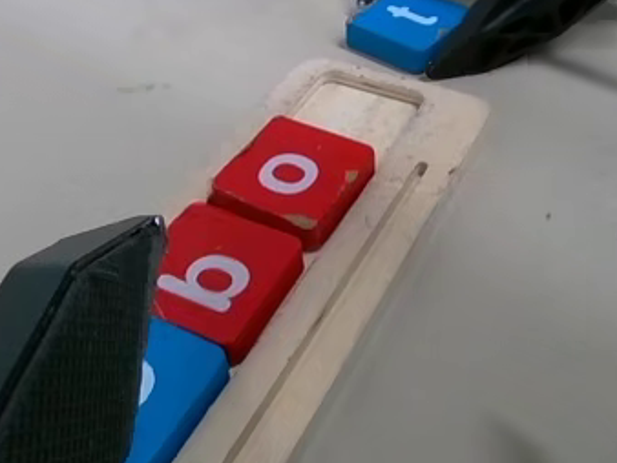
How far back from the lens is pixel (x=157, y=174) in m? about 0.198 m
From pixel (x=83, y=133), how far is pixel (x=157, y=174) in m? about 0.030 m
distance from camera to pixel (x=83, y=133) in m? about 0.211 m
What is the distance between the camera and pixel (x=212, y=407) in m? about 0.145 m
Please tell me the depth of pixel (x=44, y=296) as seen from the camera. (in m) about 0.074 m
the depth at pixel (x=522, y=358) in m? about 0.150 m
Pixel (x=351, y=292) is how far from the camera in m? about 0.163 m
